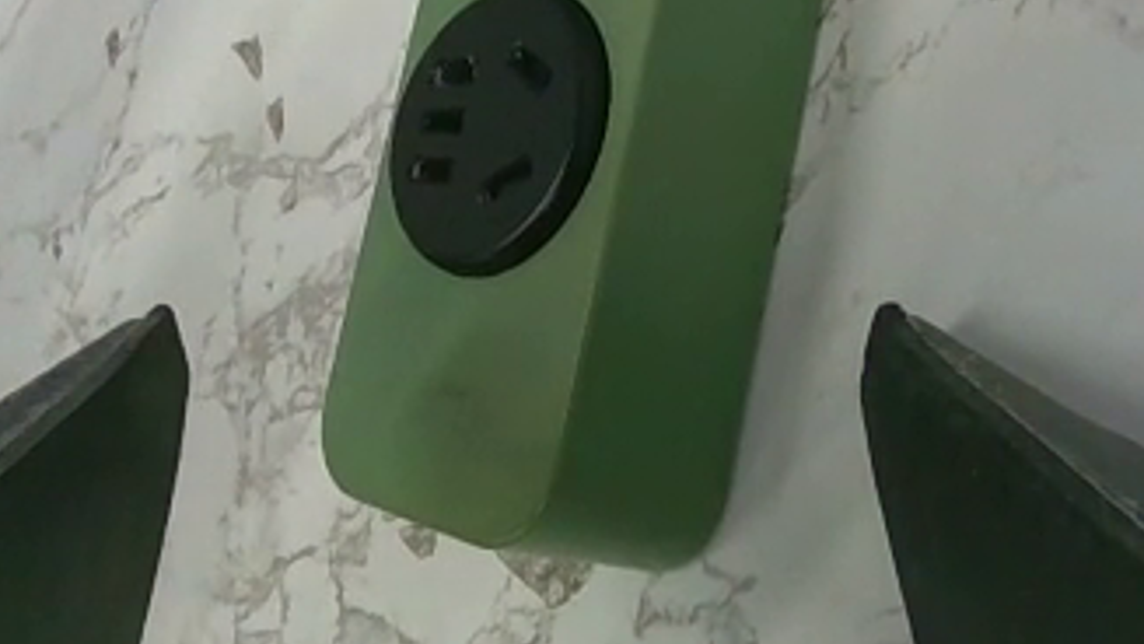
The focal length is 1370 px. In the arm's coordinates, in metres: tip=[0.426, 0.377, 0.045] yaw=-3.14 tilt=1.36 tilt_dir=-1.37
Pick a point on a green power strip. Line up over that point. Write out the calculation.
Green power strip: pixel (575, 211)
Going straight down, the gripper lands at: (549, 358)
Gap right in the image ≈ 0.004 m
Gap up in the image ≈ 0.016 m
Image right, in the arm's axes = (cos(yaw), sin(yaw)) = (cos(-3.14), sin(-3.14)) = (-1.000, -0.002)
Image up, in the arm's axes = (-sin(yaw), cos(yaw)) = (0.002, -1.000)
Move = gap right × image right + gap up × image up = 0.004 × (-1.000, -0.002) + 0.016 × (0.002, -1.000) = (-0.004, -0.016) m
New position = tip + move = (0.426, 0.377) + (-0.004, -0.016) = (0.422, 0.361) m
Distance to move = √((-0.004)² + (-0.016)²) = 0.016 m
Lined up before moving (within 0.02 m)? 0.016 < 0.02, so yes
